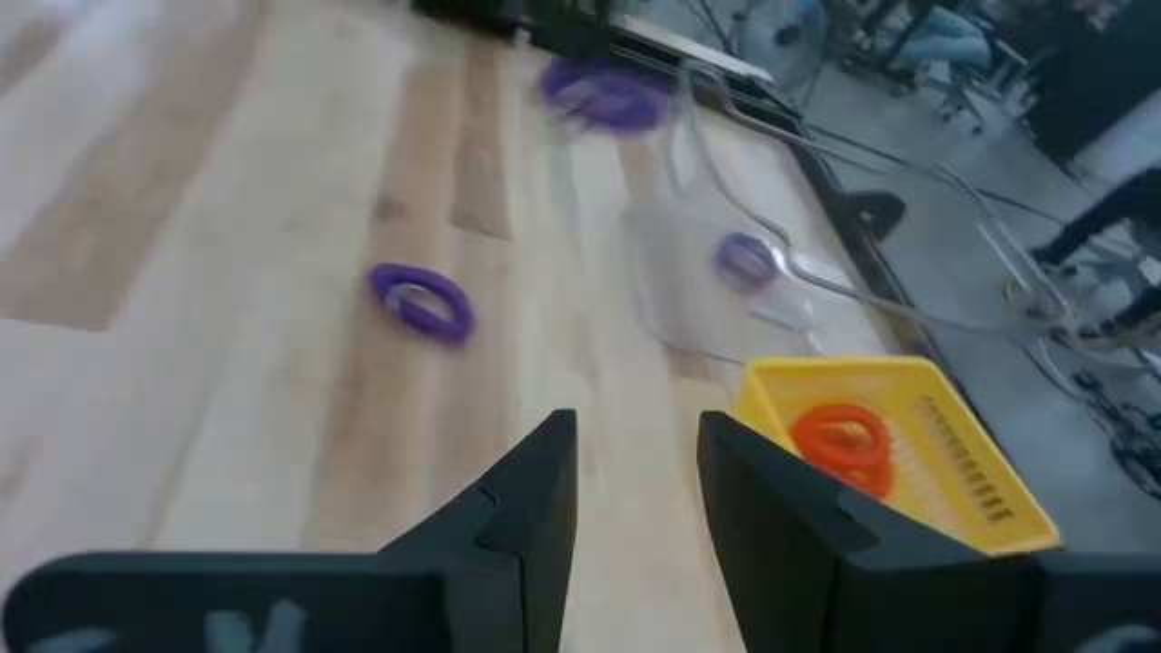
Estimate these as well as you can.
camera-to-purple keychain seen at 392,278 distance (centimeters) = 30.1
